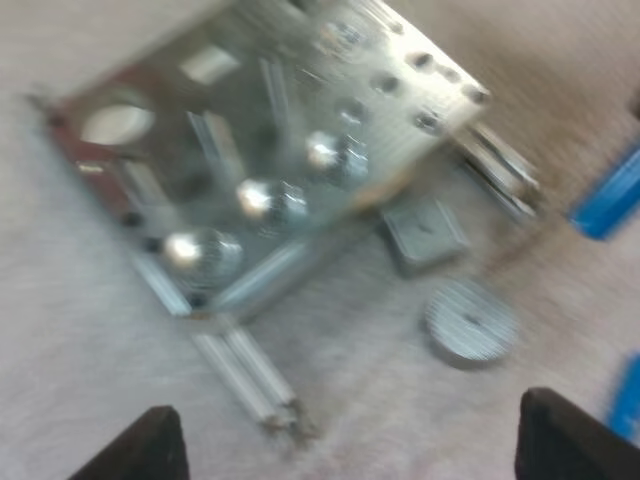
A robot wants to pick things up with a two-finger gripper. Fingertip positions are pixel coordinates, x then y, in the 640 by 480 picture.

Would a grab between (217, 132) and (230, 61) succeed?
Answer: No

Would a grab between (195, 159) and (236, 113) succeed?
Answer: Yes

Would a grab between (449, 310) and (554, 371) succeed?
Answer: No

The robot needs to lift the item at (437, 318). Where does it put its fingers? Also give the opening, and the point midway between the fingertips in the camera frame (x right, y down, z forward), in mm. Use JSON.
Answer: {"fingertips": [[415, 301], [519, 357]], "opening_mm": 72, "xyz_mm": [85, 49, 387]}

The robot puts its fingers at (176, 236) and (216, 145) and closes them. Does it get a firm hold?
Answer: No

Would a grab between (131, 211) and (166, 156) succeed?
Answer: Yes

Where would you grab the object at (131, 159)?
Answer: [[114, 199], [170, 166]]

